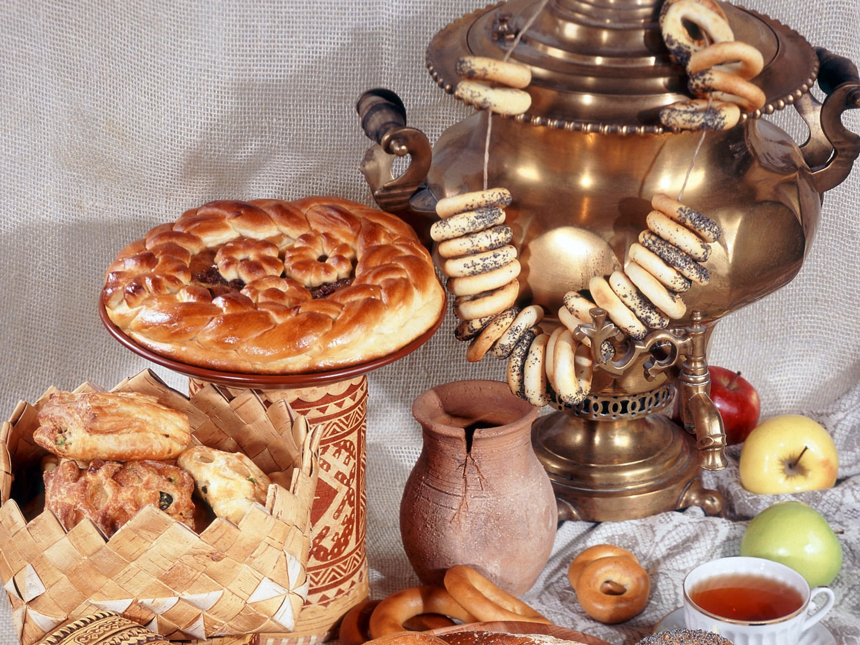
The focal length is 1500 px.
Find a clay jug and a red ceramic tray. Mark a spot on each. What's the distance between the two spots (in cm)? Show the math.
Clay jug: pixel (477, 487), depth ≈ 117.5 cm
Red ceramic tray: pixel (264, 378), depth ≈ 107.2 cm
Offset in the image plane ≈ 17.9 cm
Depth offset = 117.5 - 107.2 = 10.3 cm
Straight-line distance = sqrt(offset in the image plane^2 + depth offset^2) = sqrt(17.9^2 + 10.3^2) = 20.7 cm
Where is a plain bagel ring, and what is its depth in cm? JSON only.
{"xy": [487, 597], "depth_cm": 113.5}
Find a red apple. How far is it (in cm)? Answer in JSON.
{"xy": [735, 402], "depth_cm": 143.3}
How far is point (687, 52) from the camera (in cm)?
114.2
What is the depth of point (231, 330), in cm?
107.7
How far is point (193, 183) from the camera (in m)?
1.448
